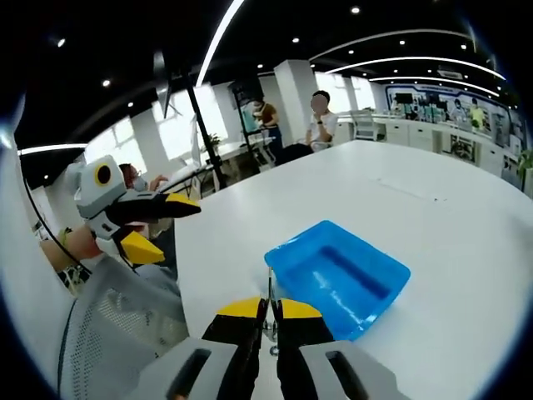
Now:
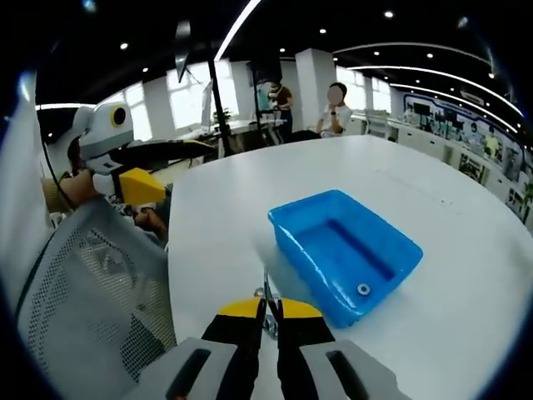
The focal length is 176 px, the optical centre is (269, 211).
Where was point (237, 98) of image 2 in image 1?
[224, 121]
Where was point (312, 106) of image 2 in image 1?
[298, 118]
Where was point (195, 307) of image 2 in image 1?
hidden
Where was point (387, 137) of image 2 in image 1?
[376, 135]
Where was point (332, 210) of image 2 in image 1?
[325, 239]
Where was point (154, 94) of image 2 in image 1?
[143, 127]
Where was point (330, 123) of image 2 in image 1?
[318, 133]
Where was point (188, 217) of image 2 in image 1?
[194, 259]
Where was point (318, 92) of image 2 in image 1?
[301, 102]
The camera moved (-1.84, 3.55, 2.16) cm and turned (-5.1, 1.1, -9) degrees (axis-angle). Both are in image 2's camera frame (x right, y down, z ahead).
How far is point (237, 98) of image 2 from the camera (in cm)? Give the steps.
Match in image 1: (224, 121)
Lens distortion: too large to triangulate
Estimated depth ≈ 360.5 cm
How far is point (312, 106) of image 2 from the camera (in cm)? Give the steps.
Match in image 1: (298, 118)
Lens distortion: too large to triangulate
Estimated depth ≈ 328.3 cm
